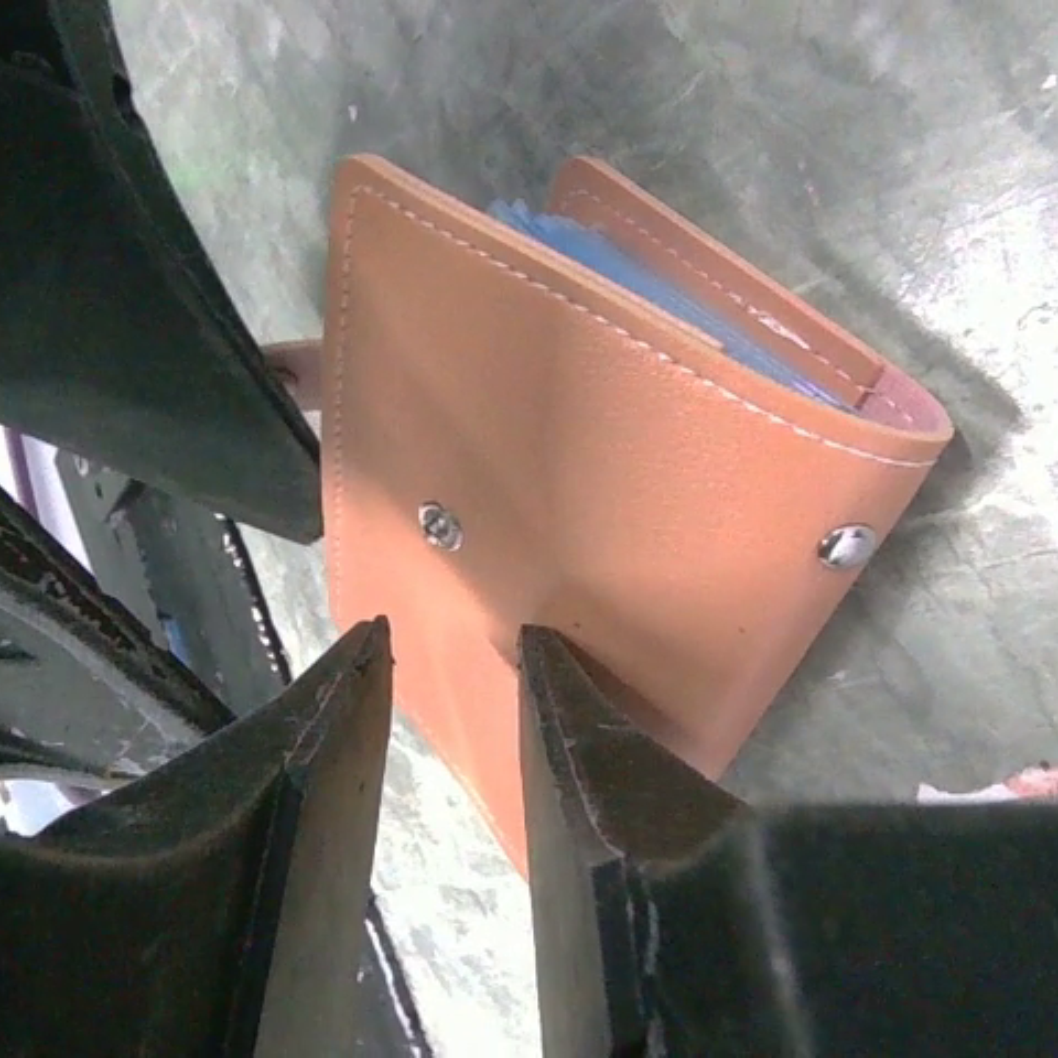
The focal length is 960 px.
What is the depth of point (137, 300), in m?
0.156
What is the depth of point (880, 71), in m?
0.108
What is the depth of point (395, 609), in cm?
17.3
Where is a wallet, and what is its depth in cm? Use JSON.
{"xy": [618, 508], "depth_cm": 12.4}
